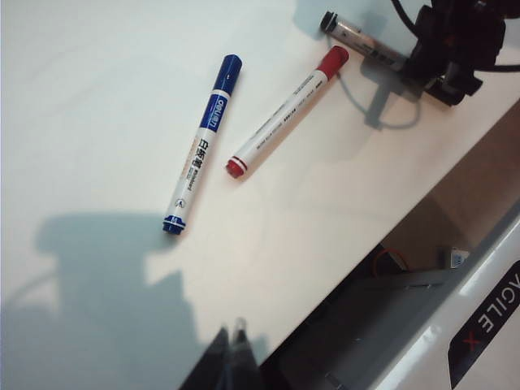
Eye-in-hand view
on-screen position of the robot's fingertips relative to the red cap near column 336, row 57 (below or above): below
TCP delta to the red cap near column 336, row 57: right 65 mm / up 31 mm / forward 262 mm
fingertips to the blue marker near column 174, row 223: 170 mm
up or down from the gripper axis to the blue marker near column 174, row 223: down
